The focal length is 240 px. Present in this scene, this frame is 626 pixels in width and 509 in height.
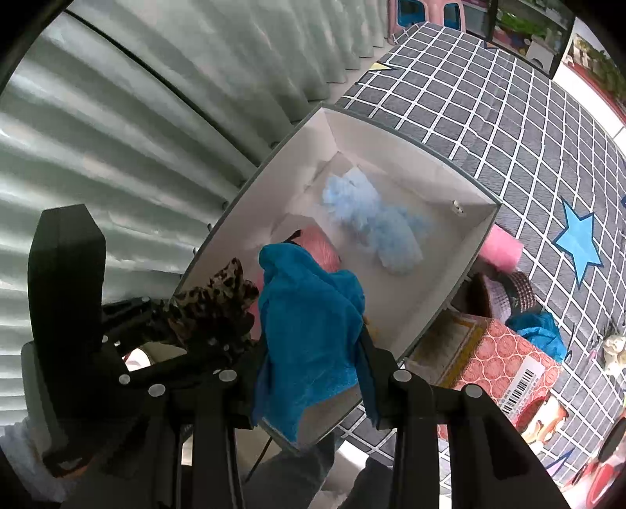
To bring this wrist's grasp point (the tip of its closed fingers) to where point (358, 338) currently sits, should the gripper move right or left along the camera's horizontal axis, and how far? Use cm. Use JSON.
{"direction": "right", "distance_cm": 1.8}

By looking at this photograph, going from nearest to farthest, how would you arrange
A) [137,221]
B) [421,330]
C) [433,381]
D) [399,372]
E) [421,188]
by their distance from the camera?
[399,372]
[433,381]
[421,330]
[421,188]
[137,221]

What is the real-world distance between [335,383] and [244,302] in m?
0.085

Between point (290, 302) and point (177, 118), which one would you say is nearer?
point (290, 302)

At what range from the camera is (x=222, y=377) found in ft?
0.244

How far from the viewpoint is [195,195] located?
785mm

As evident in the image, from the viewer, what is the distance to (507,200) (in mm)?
228

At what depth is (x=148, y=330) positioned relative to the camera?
0.131 metres

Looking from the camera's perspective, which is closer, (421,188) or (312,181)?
(421,188)

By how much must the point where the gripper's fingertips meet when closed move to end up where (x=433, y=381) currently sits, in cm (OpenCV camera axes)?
(7.9, 4.0, 0.7)

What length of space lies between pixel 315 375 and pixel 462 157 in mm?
311

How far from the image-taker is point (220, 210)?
950mm

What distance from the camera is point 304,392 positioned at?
0.096m

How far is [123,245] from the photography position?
613 millimetres

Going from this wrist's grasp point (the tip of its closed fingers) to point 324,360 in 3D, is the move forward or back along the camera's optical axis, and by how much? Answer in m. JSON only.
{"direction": "back", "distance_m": 0.033}

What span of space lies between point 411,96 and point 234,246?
1.095 ft

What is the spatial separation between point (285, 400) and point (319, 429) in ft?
0.394

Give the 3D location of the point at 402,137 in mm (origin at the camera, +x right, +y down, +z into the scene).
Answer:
(78, -116, 182)

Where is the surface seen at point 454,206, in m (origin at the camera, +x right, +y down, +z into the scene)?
(0.144, -0.063, 0.215)

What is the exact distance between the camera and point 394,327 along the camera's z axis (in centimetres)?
24.8

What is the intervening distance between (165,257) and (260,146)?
0.569 metres

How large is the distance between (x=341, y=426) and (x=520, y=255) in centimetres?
30.4

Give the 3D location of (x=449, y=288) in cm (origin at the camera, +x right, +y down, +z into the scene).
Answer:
(10.4, 1.7, 16.6)

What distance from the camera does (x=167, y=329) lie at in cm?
13.9

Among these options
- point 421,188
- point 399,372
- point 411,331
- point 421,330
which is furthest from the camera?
point 421,188

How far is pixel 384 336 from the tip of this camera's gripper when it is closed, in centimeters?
14.8

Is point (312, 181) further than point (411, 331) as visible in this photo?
Yes
